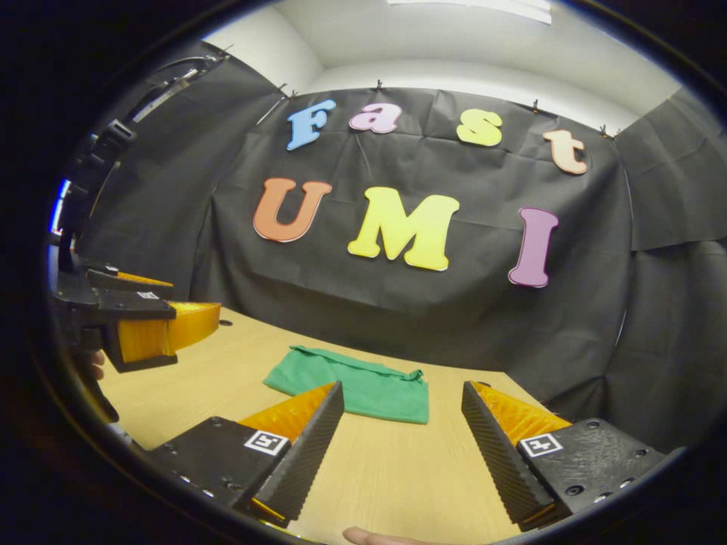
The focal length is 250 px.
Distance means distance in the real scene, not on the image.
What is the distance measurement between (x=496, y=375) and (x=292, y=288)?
2.619ft

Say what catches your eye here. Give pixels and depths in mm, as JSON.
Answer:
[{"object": "folded shirt", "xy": [356, 384], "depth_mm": 519}]

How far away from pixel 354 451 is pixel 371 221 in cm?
77.0

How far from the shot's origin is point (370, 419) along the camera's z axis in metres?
0.388

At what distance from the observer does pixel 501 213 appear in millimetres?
705

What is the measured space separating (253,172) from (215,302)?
0.681 metres

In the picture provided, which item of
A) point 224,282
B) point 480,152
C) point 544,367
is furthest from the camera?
point 224,282

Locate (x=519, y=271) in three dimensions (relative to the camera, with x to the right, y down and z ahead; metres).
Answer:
(0.494, -0.007, 0.655)

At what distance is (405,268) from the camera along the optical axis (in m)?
0.786

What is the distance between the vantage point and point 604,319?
52.2 cm

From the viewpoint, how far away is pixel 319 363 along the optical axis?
58.8cm

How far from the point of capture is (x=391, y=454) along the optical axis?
0.285 m

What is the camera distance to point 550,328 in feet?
2.033

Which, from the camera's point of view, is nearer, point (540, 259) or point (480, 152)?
point (540, 259)

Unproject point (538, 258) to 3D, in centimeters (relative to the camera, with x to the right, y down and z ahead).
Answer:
(55.9, -5.7, 63.5)

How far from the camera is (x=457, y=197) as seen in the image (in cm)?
77.1

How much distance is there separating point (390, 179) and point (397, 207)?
14.1cm

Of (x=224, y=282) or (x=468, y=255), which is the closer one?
(x=468, y=255)
